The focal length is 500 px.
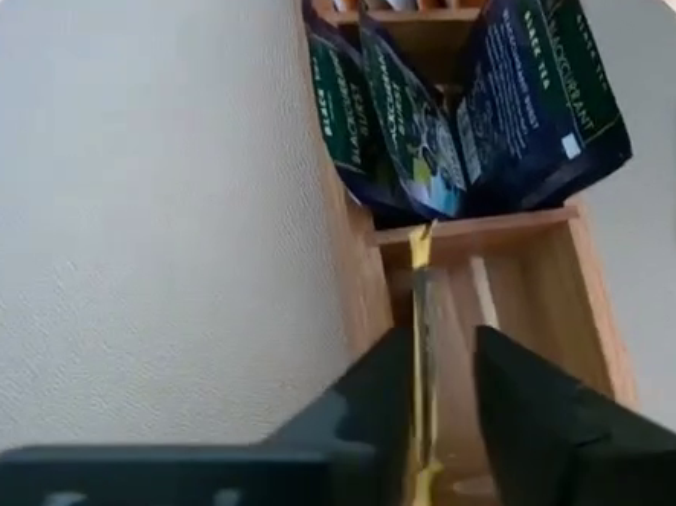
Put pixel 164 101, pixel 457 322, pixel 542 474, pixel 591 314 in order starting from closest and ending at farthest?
1. pixel 542 474
2. pixel 591 314
3. pixel 457 322
4. pixel 164 101

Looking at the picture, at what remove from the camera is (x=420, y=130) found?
0.155 metres

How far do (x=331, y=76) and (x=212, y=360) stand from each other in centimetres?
10.3

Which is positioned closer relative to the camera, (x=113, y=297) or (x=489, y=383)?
(x=489, y=383)

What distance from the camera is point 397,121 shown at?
0.147 meters

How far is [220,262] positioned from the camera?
0.187 m

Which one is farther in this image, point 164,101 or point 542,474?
point 164,101

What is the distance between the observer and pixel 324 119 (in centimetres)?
13.1

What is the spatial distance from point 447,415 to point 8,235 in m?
0.162

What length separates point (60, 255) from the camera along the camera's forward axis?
18.2cm

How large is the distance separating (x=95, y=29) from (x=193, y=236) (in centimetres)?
9.4

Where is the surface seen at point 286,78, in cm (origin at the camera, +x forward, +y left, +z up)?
(21.0, 2.1, 7.2)

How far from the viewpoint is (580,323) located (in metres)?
0.151

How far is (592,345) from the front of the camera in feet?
0.478

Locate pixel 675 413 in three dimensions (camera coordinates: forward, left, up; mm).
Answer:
(186, -139, -67)

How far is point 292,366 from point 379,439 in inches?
4.80

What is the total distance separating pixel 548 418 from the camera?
0.062 m

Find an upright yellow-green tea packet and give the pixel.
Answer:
(421, 352)
